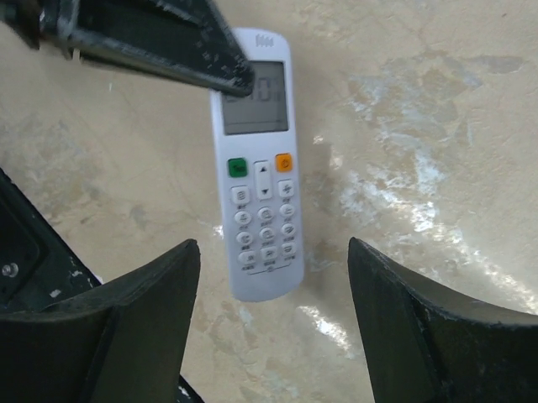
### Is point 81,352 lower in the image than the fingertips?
yes

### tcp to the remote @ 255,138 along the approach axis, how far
about 5 centimeters

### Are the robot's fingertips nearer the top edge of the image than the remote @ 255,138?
no

